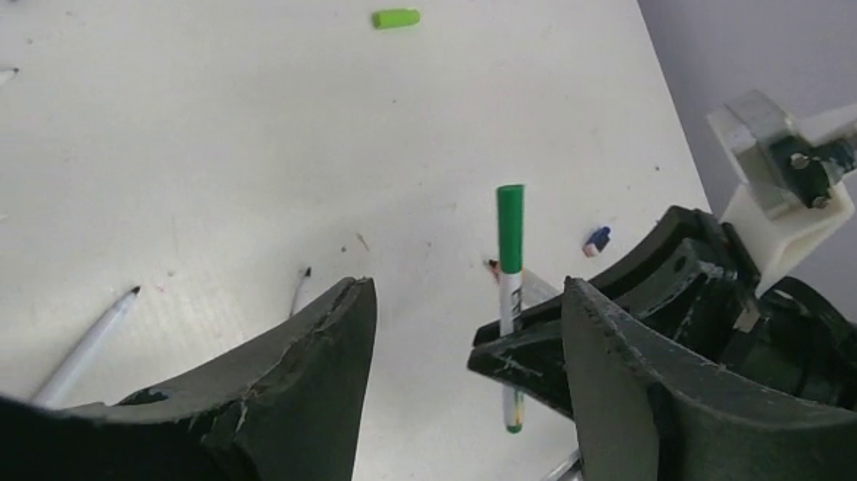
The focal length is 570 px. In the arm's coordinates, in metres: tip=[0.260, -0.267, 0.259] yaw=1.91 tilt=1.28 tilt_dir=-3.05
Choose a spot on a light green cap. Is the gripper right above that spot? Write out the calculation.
Light green cap: at (389, 18)
Where the gripper would land: (206, 350)
Error right in the picture ~ 0.096 m
Error up in the picture ~ 0.263 m
Picture right, in the arm's axes = (cos(yaw), sin(yaw)) = (cos(1.91), sin(1.91)) = (-0.333, 0.943)
Picture up, in the arm's axes = (-sin(yaw), cos(yaw)) = (-0.943, -0.333)
Move = error right * picture right + error up * picture up = 0.096 * (-0.333, 0.943) + 0.263 * (-0.943, -0.333) = (-0.280, 0.003) m
New position = tip + move = (0.260, -0.267) + (-0.280, 0.003) = (-0.020, -0.264) m
Length of the move = sqrt((-0.280)**2 + 0.003**2) = 0.280 m
Lined up (within 0.02 m)? 0.280 >= 0.02, so no
